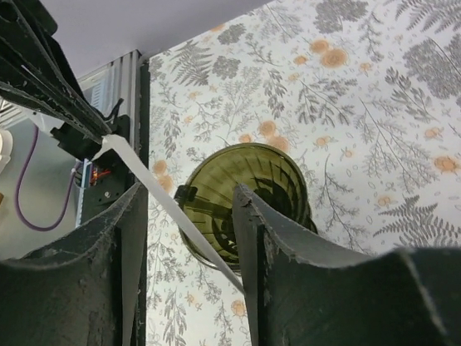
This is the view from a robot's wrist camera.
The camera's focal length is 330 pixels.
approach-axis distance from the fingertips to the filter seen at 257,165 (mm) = 87
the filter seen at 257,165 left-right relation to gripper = right
